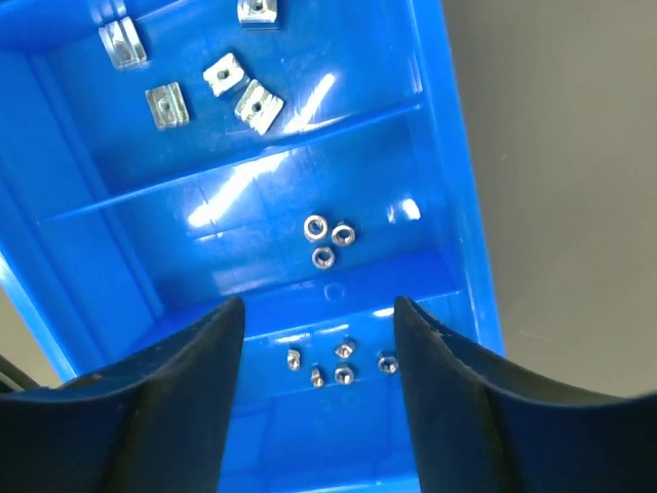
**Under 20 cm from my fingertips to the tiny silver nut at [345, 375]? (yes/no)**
Yes

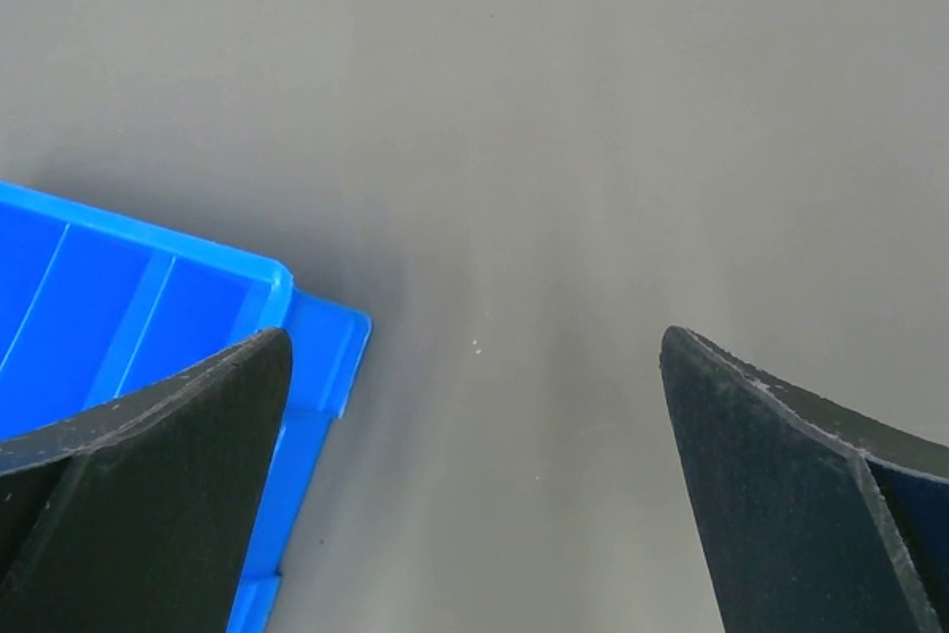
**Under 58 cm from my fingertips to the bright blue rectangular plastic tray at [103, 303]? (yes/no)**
Yes

